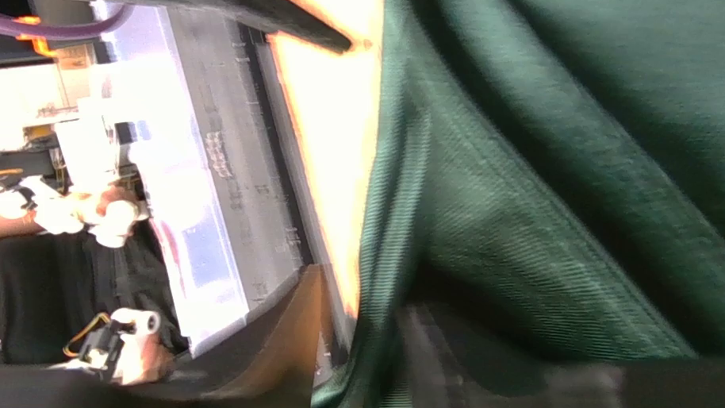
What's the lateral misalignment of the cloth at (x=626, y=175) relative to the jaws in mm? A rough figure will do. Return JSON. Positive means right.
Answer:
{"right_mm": 40}
